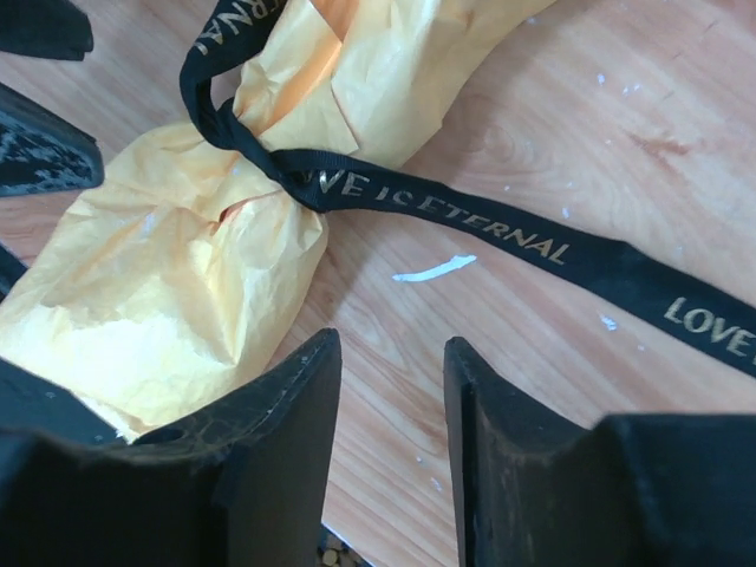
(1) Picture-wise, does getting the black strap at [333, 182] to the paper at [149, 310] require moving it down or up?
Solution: down
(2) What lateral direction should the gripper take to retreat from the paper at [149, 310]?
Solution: right
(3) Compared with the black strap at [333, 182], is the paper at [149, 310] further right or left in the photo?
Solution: left
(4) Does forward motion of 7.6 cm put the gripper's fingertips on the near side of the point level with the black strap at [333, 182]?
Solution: no
